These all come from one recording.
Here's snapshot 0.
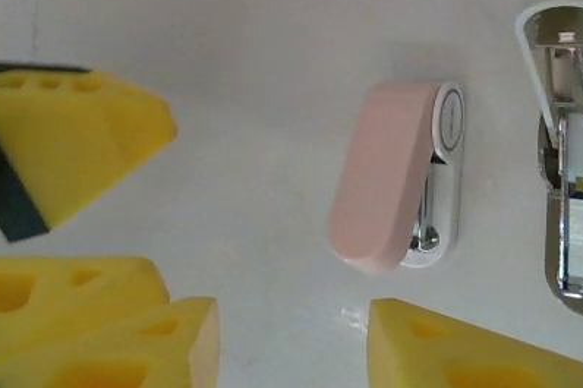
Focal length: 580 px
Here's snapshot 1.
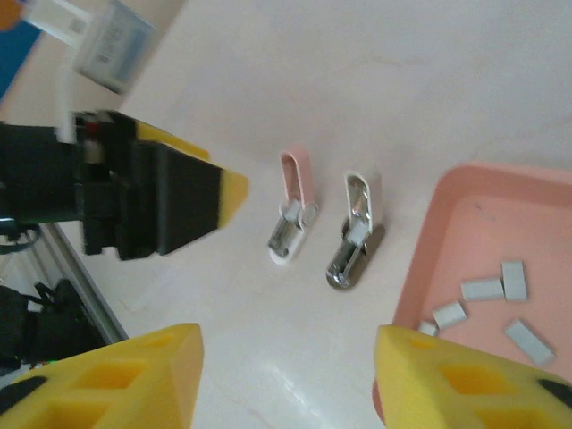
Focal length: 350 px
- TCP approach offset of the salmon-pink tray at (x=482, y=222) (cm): 16
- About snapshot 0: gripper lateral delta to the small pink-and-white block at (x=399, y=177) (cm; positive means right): 3
